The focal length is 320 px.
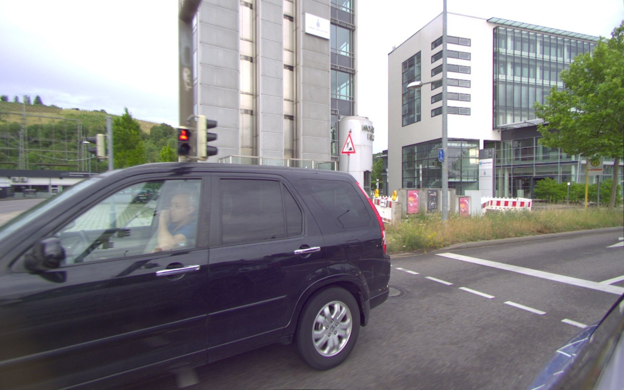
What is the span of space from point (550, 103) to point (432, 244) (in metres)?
14.8

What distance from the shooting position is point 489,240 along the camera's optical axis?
9245 millimetres

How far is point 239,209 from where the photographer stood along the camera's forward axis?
2370mm

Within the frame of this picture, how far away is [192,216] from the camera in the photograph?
2.36 metres

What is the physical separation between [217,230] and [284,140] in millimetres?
19601

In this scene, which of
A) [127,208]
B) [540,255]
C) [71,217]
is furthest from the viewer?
[540,255]

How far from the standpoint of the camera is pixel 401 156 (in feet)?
165

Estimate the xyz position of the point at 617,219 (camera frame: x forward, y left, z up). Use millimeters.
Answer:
(14215, -13623, -1205)

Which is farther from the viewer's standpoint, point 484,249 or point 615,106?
point 615,106

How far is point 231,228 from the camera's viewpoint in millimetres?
3771

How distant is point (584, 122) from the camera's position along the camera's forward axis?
17.1 metres

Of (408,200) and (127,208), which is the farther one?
(408,200)

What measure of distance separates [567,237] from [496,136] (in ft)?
122

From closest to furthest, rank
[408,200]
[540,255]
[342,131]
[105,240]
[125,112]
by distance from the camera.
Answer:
1. [105,240]
2. [540,255]
3. [408,200]
4. [342,131]
5. [125,112]

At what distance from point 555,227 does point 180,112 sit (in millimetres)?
12941

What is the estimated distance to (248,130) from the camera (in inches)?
849

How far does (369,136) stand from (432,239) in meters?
17.6

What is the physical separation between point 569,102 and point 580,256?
1367 cm

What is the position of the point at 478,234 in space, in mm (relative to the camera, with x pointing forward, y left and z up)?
(9572, -5076, -1234)

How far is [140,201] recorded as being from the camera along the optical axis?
2.02 metres

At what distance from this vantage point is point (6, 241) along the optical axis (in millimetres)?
2087

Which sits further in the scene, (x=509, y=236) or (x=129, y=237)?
(x=509, y=236)

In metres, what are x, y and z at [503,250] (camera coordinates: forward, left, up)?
(8.11, -4.91, -1.43)
